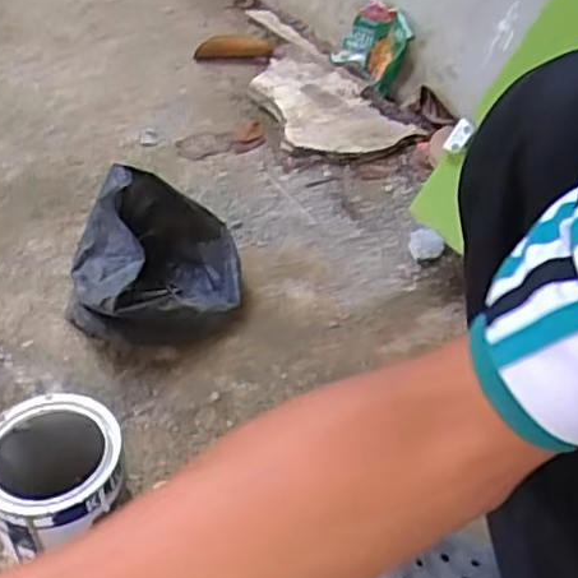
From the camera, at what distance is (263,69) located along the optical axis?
1281mm

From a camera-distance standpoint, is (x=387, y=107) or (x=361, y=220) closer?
(x=361, y=220)

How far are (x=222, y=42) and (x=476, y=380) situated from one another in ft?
3.810

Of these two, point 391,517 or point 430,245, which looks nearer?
point 391,517

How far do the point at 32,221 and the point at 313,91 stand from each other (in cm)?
50.0

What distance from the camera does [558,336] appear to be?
286mm

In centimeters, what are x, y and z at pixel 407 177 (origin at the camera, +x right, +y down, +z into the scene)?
(16.9, -15.8, 110.0)

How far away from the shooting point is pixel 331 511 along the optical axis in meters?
0.312

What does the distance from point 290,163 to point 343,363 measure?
37.7cm

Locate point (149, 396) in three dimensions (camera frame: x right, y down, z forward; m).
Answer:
(-0.143, 0.110, 0.799)

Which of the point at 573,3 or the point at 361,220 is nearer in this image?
the point at 573,3

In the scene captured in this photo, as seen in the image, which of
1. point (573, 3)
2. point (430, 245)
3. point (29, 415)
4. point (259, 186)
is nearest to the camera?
point (29, 415)

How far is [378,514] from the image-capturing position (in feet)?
1.035

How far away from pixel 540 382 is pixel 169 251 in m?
0.667

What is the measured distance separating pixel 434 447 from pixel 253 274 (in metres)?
0.633

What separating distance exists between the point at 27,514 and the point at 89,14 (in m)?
1.086

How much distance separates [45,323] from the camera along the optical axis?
87.1 cm

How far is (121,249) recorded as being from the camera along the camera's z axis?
0.824 metres

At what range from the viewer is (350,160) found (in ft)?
3.665

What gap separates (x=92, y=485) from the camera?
581 millimetres

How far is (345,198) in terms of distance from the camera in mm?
1060

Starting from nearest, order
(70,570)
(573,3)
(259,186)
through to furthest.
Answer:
(70,570), (573,3), (259,186)

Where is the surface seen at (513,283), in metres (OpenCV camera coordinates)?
(0.090, -0.002, 0.310)
